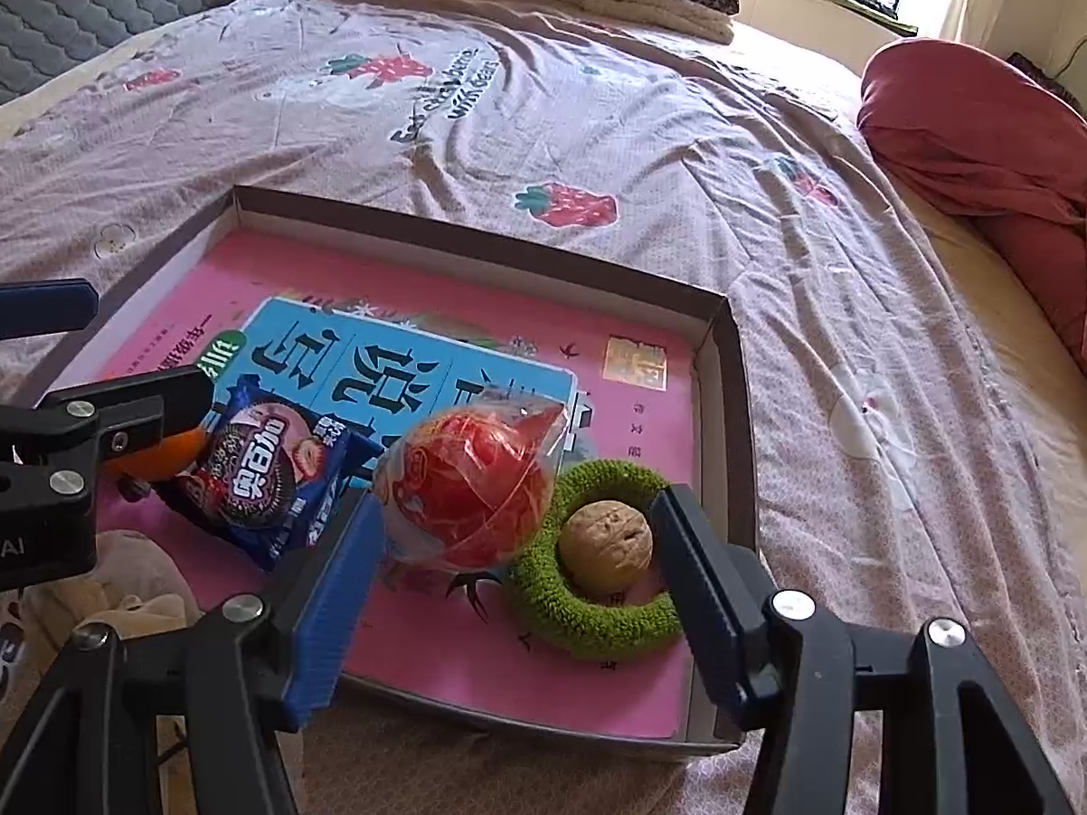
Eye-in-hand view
What's the depth of the snack bag at (464, 486) in this frame in centimeters?
~14 centimetres
Grasp planning: width of the snack bag at (464, 486) in centimeters?
~5 centimetres
Estimate the camera's range to the Oreo packet at (273, 469). I need it in centimeters.
~18 centimetres
